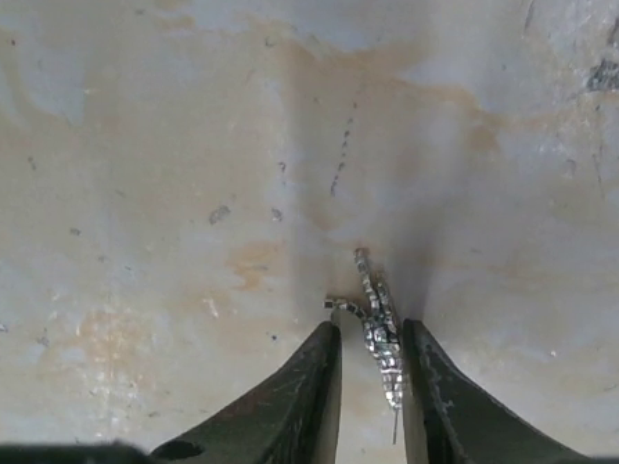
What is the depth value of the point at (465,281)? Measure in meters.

0.137 m.

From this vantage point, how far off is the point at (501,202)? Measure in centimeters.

12.5 cm.

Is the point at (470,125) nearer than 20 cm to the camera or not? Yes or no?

Yes.

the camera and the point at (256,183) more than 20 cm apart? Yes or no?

No.

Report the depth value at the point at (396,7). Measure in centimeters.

10.9 cm.

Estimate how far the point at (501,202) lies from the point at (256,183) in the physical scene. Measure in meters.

0.053 m.

